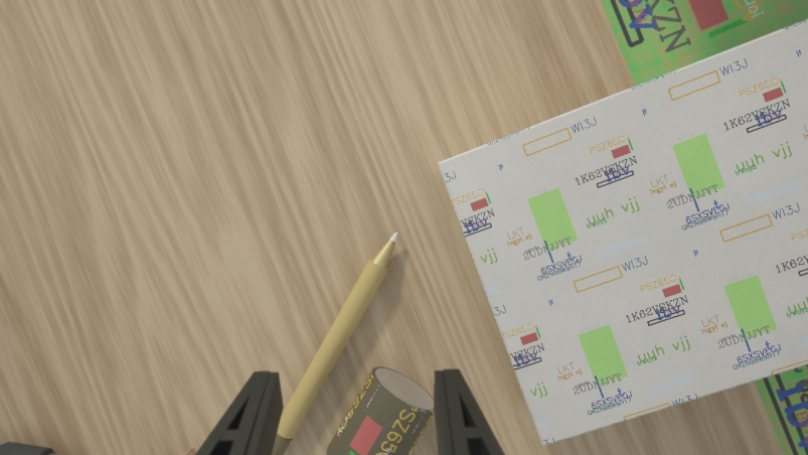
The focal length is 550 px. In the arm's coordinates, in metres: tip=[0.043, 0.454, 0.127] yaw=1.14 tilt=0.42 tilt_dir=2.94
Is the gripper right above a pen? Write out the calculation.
Pen: pixel (332, 346)
Spot straight below the gripper: (401, 304)
Offset right in the image ≈ -0.031 m
Offset up in the image ≈ -0.017 m
Image right, in the arm's axes = (cos(yaw), sin(yaw)) = (cos(1.14), sin(1.14)) = (0.418, 0.909)
Image up, in the arm's axes = (-sin(yaw), cos(yaw)) = (-0.909, 0.418)
Move = offset right * image right + offset up * image up = -0.031 * (0.418, 0.909) + (-0.017) * (-0.909, 0.418) = (0.002, -0.035) m
New position = tip + move = (0.043, 0.454) + (0.002, -0.035) = (0.045, 0.419) m
Distance to move = sqrt(0.002^2 + (-0.035)^2) = 0.035 m
Lined up (within 0.02 m)? 0.035 >= 0.02, so no
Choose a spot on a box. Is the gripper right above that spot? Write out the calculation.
Box: pixel (653, 237)
Spot straight below the gripper: (401, 304)
Offset right in the image ≈ 0.094 m
Offset up in the image ≈ 0.032 m
Image right, in the arm's axes = (cos(yaw), sin(yaw)) = (cos(1.14), sin(1.14)) = (0.418, 0.909)
Image up, in the arm's axes = (-sin(yaw), cos(yaw)) = (-0.909, 0.418)
Move = offset right * image right + offset up * image up = 0.094 * (0.418, 0.909) + 0.032 * (-0.909, 0.418) = (0.010, 0.099) m
New position = tip + move = (0.043, 0.454) + (0.010, 0.099) = (0.053, 0.553) m
Distance to move = sqrt(0.010^2 + 0.099^2) = 0.100 m
Lined up (within 0.02 m)? 0.100 >= 0.02, so no
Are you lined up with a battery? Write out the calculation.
Battery: pixel (376, 431)
Spot straight below the gripper: (401, 304)
Offset right in the image ≈ -0.008 m
Offset up in the image ≈ -0.047 m
Image right, in the arm's axes = (cos(yaw), sin(yaw)) = (cos(1.14), sin(1.14)) = (0.418, 0.909)
Image up, in the arm's axes = (-sin(yaw), cos(yaw)) = (-0.909, 0.418)
Move = offset right * image right + offset up * image up = -0.008 * (0.418, 0.909) + (-0.047) * (-0.909, 0.418) = (0.039, -0.027) m
New position = tip + move = (0.043, 0.454) + (0.039, -0.027) = (0.082, 0.427) m
Distance to move = sqrt(0.039^2 + (-0.027)^2) = 0.047 m
Lined up (within 0.02 m)? 0.047 >= 0.02, so no
